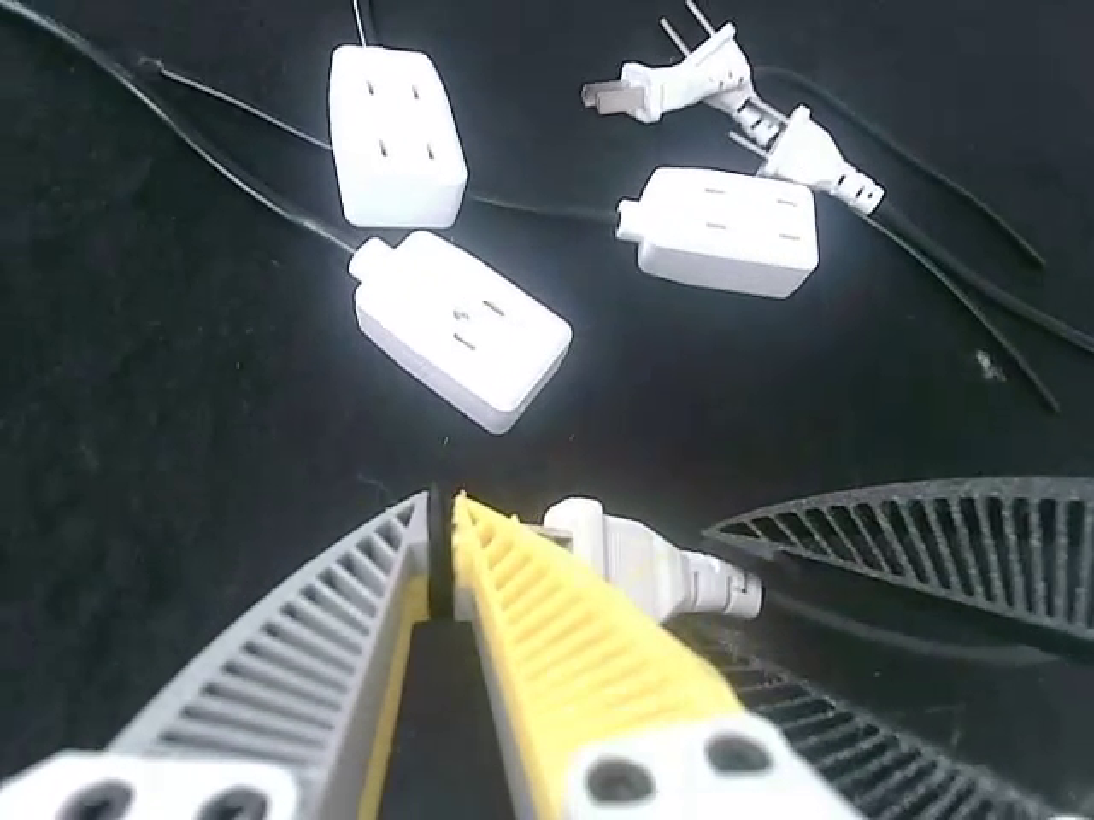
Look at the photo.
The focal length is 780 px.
Q: From end to end, how long is the white outlet socket?
(A) 31 mm
(B) 98 mm
(C) 56 mm
A: (C)
Q: From this photo, how wide is the white outlet socket?
(A) 32 mm
(B) 65 mm
(C) 132 mm
A: (A)
